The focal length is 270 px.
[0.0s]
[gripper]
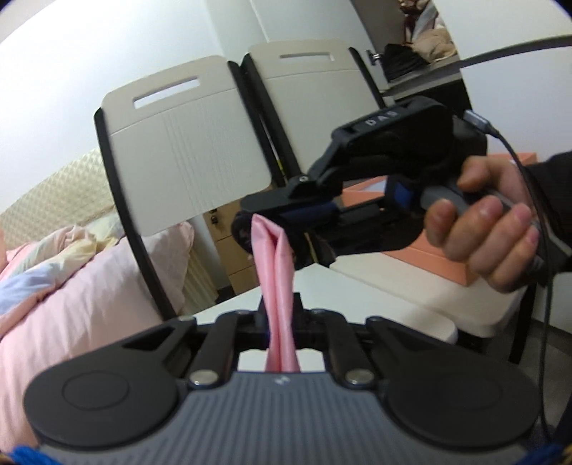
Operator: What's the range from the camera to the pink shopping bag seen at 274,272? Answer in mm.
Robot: Roughly 122 millimetres
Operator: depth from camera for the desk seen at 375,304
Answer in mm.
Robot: Roughly 336 millimetres
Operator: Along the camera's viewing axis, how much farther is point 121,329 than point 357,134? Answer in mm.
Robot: Roughly 189 millimetres
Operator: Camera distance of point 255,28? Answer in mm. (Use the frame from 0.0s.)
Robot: Roughly 1161 millimetres
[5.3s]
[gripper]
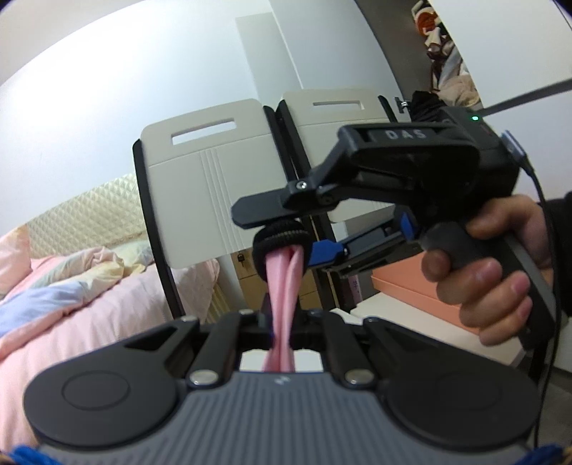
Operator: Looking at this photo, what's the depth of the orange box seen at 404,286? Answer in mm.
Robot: Roughly 451 millimetres
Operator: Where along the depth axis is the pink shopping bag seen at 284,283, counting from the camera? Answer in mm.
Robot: Roughly 118 millimetres
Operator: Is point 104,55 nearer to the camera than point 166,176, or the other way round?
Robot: Point 166,176
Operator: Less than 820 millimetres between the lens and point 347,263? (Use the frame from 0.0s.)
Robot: Yes
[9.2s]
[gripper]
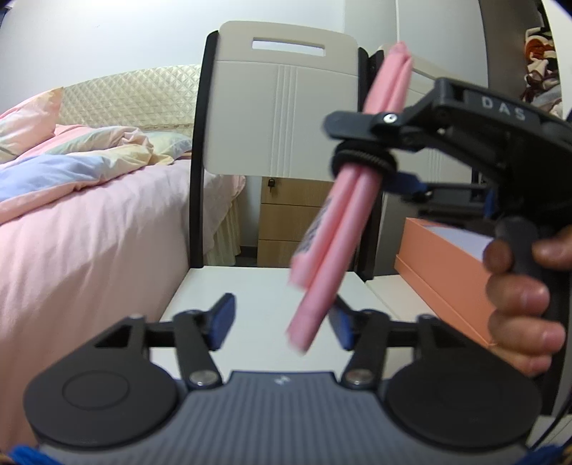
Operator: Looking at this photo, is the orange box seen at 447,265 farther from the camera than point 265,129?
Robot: No
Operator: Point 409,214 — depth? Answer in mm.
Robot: Roughly 686 millimetres
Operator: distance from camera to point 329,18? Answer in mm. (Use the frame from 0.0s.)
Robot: Roughly 639 millimetres
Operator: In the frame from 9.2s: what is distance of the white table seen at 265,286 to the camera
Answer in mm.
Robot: Roughly 453 millimetres
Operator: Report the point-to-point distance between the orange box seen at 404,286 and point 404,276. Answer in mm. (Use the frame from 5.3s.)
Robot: Roughly 22 millimetres
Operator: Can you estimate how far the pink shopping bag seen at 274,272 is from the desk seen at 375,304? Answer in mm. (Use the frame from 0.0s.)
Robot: Roughly 261 millimetres
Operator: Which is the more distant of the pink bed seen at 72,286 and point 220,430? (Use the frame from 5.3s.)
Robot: The pink bed seen at 72,286
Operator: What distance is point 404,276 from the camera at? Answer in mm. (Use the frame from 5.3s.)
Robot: Roughly 445 millimetres
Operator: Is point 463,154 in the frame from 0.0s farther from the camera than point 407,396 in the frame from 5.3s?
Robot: Yes
